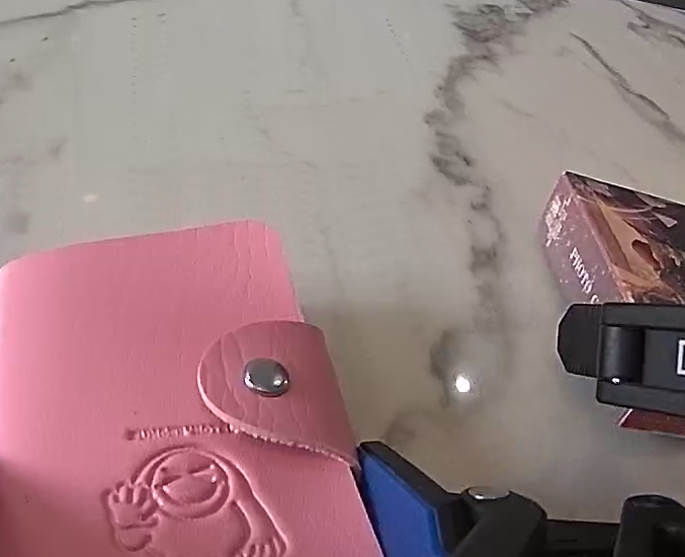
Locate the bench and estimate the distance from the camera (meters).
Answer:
(66, 88), 0.268 meters

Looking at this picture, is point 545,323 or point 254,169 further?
point 254,169

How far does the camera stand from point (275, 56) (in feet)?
1.024

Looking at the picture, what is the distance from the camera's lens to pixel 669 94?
0.378 meters

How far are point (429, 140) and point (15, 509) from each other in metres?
0.211

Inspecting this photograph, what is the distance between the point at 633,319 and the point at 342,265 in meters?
0.091

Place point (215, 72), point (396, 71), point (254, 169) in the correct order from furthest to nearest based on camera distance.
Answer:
point (396, 71)
point (215, 72)
point (254, 169)

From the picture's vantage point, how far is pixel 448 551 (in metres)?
0.105

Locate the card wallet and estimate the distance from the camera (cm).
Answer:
(168, 443), 13.1 cm

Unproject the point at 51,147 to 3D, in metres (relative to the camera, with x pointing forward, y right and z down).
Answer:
(0.238, -0.097, -0.045)

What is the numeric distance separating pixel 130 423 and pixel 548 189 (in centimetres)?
19.5

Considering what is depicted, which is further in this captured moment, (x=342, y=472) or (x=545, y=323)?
(x=545, y=323)

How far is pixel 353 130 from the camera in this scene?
0.280 meters

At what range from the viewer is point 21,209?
0.701 feet

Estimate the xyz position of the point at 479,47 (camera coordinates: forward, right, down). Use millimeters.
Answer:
(362, 72, -113)

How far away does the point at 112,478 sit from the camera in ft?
0.408

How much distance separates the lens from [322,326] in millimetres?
204

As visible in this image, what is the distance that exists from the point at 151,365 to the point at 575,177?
0.488 ft

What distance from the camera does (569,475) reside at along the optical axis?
183mm
